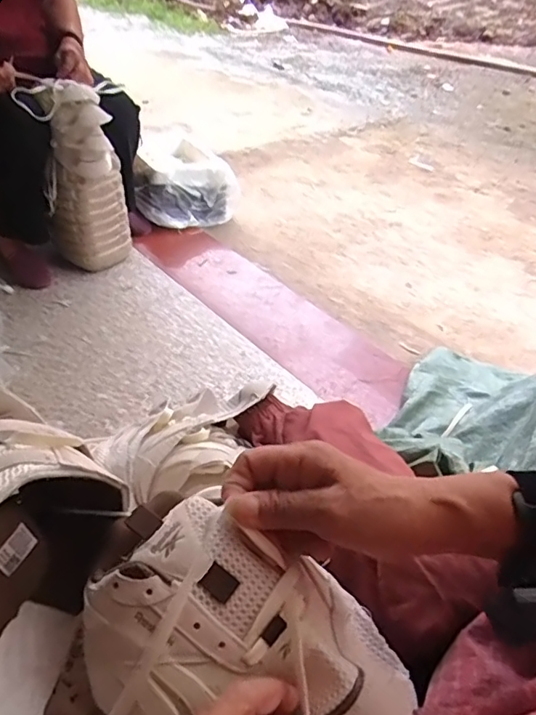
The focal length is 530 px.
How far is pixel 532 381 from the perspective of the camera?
1.059 meters

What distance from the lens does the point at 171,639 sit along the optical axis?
0.948 feet

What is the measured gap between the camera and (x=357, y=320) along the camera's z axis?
1.350m

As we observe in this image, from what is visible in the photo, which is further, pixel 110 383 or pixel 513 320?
pixel 513 320

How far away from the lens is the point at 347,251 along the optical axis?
1.710 metres

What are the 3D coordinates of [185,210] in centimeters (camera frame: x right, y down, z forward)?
(-25.7, -45.8, 164.2)

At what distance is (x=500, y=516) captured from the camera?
0.306m

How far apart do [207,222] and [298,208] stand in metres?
0.396

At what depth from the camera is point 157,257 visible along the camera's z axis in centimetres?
152.3

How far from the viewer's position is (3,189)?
1.363 meters

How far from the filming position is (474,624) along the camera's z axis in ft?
1.197

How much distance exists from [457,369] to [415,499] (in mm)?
964

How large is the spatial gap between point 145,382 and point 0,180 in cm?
69.0

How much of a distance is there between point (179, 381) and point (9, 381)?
36.9cm

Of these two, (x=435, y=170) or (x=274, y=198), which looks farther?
(x=435, y=170)

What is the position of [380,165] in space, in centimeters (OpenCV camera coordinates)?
(51.5, -88.2, 242.1)

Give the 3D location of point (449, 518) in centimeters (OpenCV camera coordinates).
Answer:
(10.5, 9.3, 30.4)

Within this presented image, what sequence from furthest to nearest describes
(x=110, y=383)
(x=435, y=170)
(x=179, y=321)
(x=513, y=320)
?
1. (x=435, y=170)
2. (x=513, y=320)
3. (x=179, y=321)
4. (x=110, y=383)

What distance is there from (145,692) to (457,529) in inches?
7.63

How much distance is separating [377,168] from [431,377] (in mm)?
1538

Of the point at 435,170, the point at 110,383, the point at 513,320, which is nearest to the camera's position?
the point at 110,383

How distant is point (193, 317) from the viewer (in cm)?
132.3

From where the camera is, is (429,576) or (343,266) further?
(343,266)
